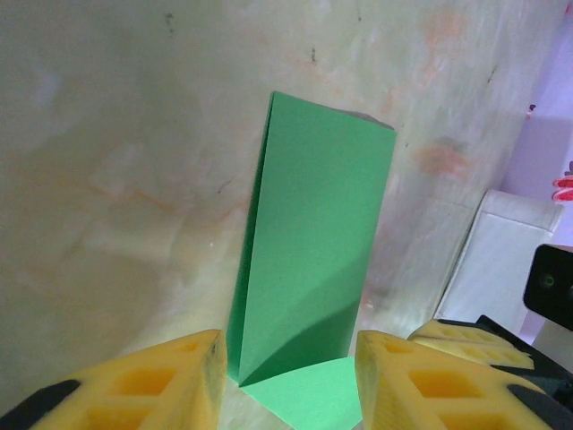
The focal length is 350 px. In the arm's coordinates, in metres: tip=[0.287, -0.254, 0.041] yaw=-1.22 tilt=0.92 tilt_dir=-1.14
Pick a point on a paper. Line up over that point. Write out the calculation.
Paper: at (325, 157)
Where the gripper would land: (218, 284)
Error right in the image: about 0.054 m
Error up in the image: about 0.030 m
Image right, in the arm's axes = (cos(yaw), sin(yaw)) = (cos(-1.22), sin(-1.22)) = (0.344, -0.939)
Image up, in the arm's axes = (-sin(yaw), cos(yaw)) = (0.939, 0.344)
Move = error right * image right + error up * image up = 0.054 * (0.344, -0.939) + 0.030 * (0.939, 0.344) = (0.047, -0.040) m
New position = tip + move = (0.287, -0.254) + (0.047, -0.040) = (0.334, -0.294) m
Length of the move = sqrt(0.047^2 + (-0.040)^2) = 0.062 m
Lined up to begin with (within 0.02 m)? 0.062 >= 0.02, so no
